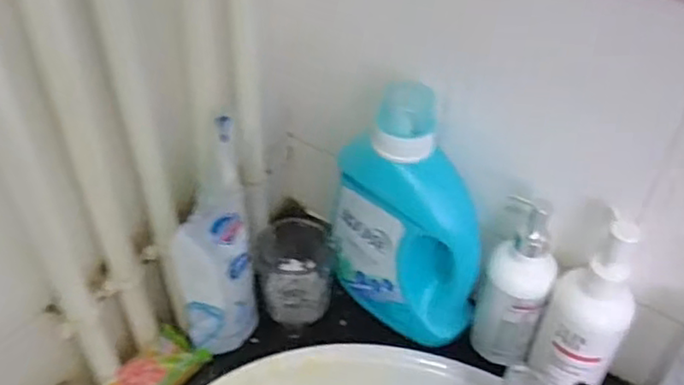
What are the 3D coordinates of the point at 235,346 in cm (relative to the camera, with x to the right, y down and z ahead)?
(-11.4, 16.5, 70.7)

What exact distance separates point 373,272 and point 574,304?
0.20 meters

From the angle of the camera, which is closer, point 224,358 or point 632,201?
point 632,201

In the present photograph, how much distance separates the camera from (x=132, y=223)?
2.035 feet

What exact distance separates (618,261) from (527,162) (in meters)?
0.12

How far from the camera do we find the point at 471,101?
2.061 feet

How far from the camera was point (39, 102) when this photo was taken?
48.9cm

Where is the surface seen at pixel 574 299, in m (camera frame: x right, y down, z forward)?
(0.213, 0.097, 0.604)

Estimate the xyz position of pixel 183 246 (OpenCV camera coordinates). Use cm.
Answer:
(-14.4, 4.9, 60.1)

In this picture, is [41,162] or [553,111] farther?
[553,111]

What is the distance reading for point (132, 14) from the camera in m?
0.52

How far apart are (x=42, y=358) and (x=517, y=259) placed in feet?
1.48

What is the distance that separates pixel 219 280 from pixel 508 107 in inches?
12.48

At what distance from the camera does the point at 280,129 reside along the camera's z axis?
2.530ft

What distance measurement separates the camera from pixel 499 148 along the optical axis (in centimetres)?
63.2

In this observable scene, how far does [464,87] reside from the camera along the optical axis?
62.6 centimetres

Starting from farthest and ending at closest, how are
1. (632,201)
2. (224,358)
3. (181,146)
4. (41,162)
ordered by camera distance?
(224,358) > (181,146) > (632,201) > (41,162)

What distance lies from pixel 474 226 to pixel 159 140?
30.6cm

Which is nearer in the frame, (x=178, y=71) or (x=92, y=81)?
(x=92, y=81)

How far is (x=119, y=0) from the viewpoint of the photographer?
508mm

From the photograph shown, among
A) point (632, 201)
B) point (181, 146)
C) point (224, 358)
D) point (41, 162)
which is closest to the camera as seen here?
point (41, 162)

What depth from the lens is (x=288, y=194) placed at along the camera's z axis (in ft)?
2.77
